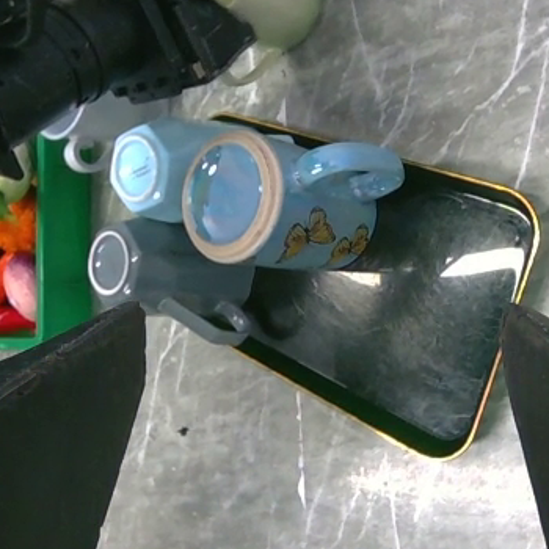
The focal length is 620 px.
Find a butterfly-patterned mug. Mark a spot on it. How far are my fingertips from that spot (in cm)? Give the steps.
Where the fingertips would meet: at (322, 319), depth ≈ 14.9 cm
Butterfly-patterned mug: at (272, 203), depth ≈ 36.3 cm
Ahead = object depth − fingertip depth = 36.3 − 14.9 = 21.4 cm
Right of the fingertips ≈ -3.7 cm
Down from the fingertips ≈ -4.2 cm
Distance = √(ahead² + right² + down²) = √(21.4² + (-3.7)² + (-4.2)²) = 22.1 cm
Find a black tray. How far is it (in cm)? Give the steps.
Location: (389, 336)
Opposite edges: (346, 412), (431, 168)
Span in pixels = √((431 − 346)² + (412 − 168)²) = 258 px
Real span ≈ 18.2 cm
Depth = focal length × real span ÷ span in pixels = 620 × 18.2 ÷ 258 = 43.7 cm
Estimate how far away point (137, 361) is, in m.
0.14
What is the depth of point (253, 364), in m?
0.52
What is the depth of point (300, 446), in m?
0.48
